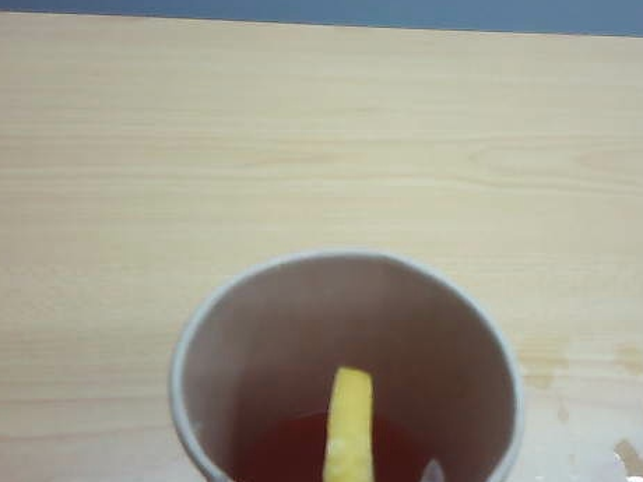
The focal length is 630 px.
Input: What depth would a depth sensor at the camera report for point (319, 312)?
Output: 16.9 centimeters.
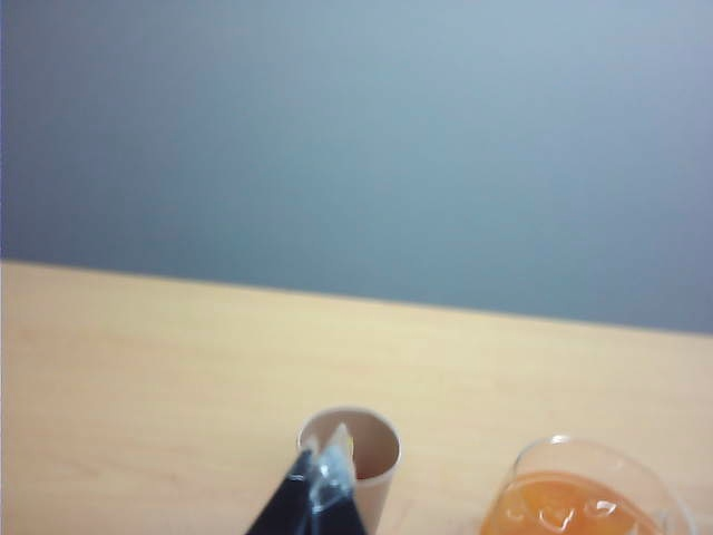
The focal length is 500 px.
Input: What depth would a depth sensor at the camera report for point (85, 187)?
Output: 73.3 centimeters.
